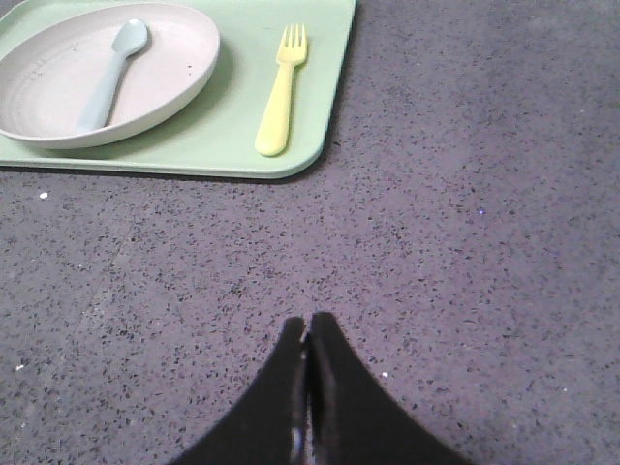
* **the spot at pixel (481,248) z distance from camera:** 0.270 m
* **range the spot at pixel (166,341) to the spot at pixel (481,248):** 0.181 m
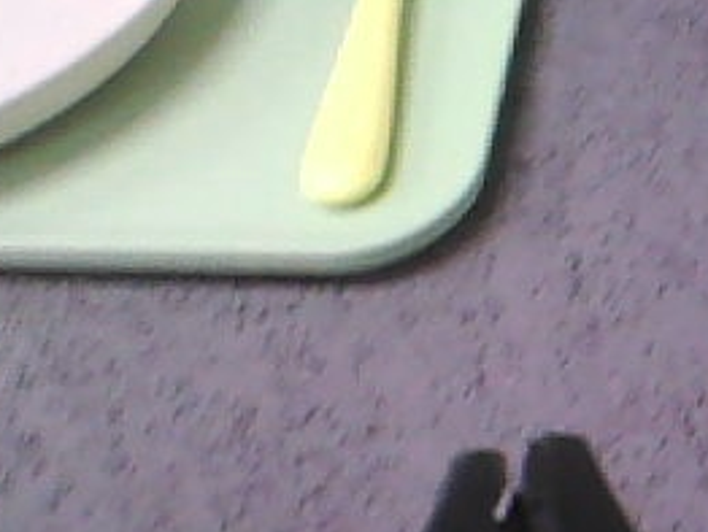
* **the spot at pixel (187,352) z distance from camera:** 0.325 m
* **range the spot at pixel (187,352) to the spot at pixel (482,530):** 0.234 m
